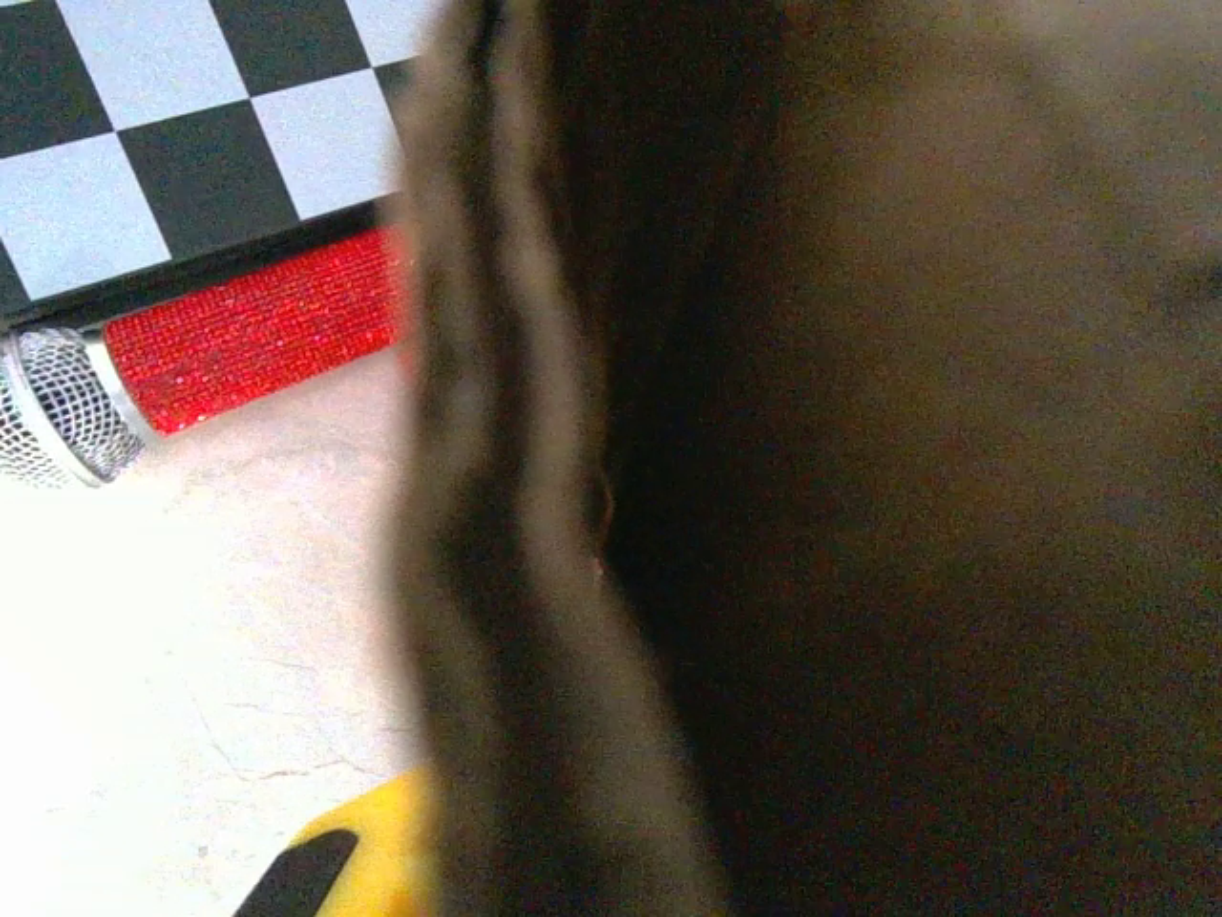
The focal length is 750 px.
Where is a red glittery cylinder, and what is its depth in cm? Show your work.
Pixel: (235, 342)
Edges: (243, 277), (282, 386)
Apparent span = √((282 − 243)² + (386 − 277)²) = 116 px
Real span ≈ 3.6 cm
Depth = focal length × real span ÷ apparent span = 750 × 3.6 ÷ 116 = 23.3 cm
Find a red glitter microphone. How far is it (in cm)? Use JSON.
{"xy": [184, 362], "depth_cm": 22.6}
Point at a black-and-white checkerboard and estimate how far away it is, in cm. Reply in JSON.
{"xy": [176, 132], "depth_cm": 22.5}
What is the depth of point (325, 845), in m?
0.061
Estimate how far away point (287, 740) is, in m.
0.276
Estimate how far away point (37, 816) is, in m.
0.252
